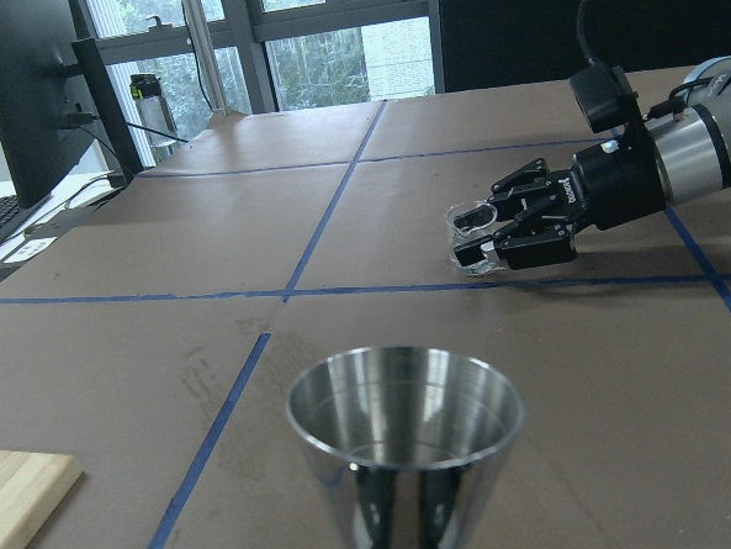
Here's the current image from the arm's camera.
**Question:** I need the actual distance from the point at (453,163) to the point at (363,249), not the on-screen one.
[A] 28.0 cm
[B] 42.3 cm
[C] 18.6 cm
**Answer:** A

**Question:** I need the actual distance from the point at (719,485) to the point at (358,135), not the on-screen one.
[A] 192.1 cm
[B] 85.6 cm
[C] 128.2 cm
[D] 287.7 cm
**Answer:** B

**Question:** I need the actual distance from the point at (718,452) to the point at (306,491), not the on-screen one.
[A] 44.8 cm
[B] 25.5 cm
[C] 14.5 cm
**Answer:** B

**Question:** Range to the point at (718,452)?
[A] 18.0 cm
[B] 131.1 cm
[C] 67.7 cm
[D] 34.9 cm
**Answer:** D

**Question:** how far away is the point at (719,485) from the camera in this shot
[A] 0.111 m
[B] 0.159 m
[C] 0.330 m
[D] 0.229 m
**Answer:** C

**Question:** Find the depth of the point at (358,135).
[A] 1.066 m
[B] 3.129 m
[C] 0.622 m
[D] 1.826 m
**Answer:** A

